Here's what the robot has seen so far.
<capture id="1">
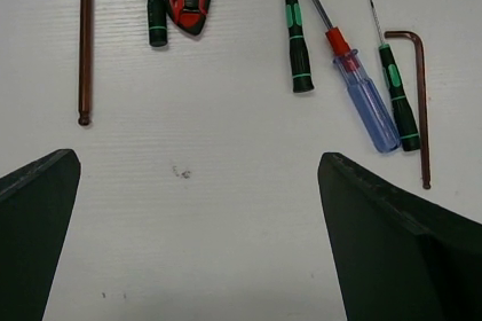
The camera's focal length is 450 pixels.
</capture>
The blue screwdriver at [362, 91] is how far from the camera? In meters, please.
0.393
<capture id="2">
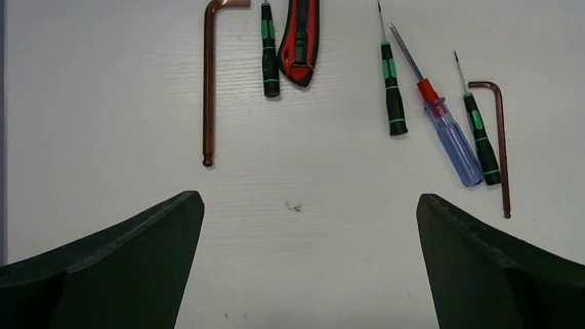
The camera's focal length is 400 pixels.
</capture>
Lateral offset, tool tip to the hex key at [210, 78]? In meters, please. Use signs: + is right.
-0.111
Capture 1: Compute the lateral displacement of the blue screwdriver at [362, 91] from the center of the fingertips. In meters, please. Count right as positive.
0.135
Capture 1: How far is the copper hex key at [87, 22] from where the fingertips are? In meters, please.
0.282
